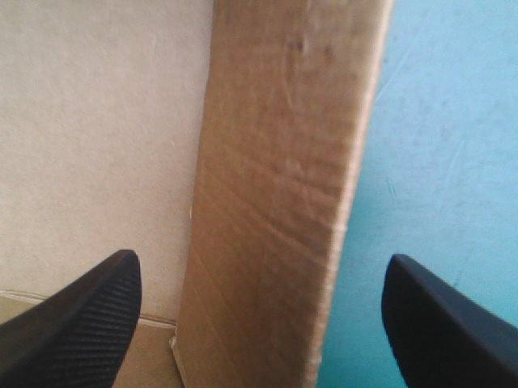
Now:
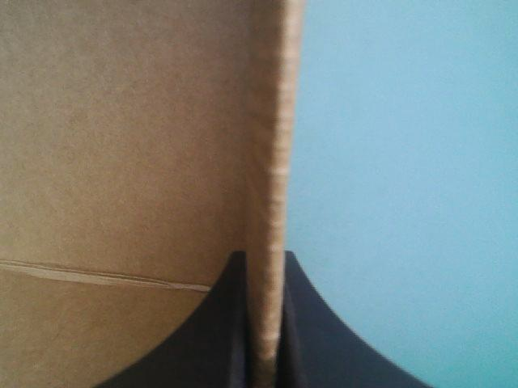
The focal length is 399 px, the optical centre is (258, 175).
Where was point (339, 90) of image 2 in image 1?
out of view
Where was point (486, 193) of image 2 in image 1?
out of view
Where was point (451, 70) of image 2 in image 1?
out of view
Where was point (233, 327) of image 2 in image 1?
on the gripper
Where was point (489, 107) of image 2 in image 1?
out of view
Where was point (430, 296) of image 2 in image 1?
out of view
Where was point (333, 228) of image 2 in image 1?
out of view
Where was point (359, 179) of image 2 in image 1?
out of view
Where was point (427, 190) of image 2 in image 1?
out of view
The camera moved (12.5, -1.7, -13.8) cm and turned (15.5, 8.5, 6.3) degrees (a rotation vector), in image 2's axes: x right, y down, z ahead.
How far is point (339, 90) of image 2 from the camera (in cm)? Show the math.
In image 1: out of view, so can't triangulate
Depth by eye ≈ 35.2 cm
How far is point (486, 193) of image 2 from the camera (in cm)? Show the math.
In image 1: out of view, so can't triangulate
Depth by eye ≈ 35.1 cm
